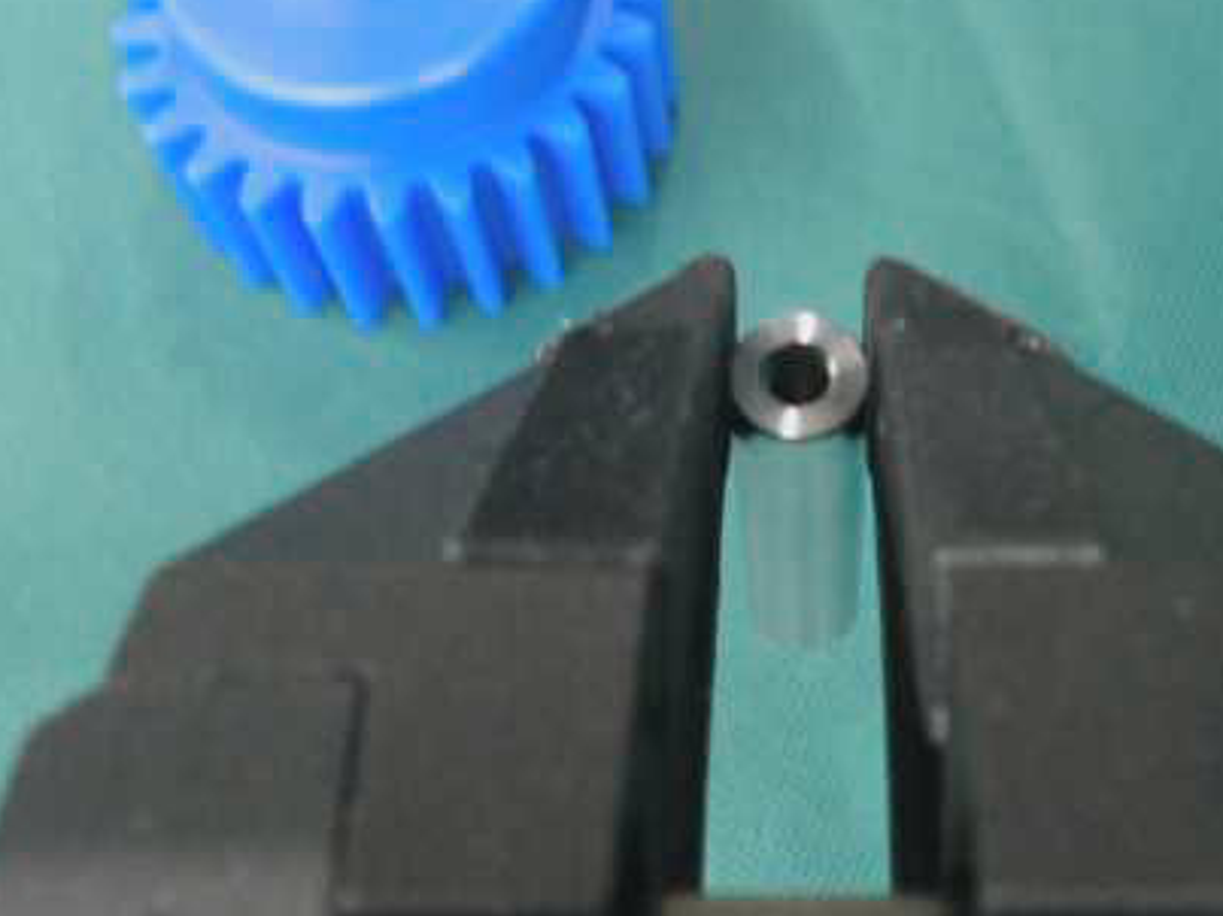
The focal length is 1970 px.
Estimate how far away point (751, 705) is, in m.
0.259
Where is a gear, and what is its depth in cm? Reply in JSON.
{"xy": [399, 83], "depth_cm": 25.9}
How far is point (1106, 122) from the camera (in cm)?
30.3
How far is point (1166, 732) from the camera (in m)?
0.082
